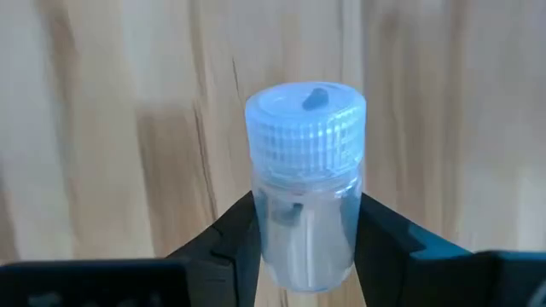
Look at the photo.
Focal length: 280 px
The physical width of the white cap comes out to 35 mm.
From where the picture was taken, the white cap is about 76 mm away.
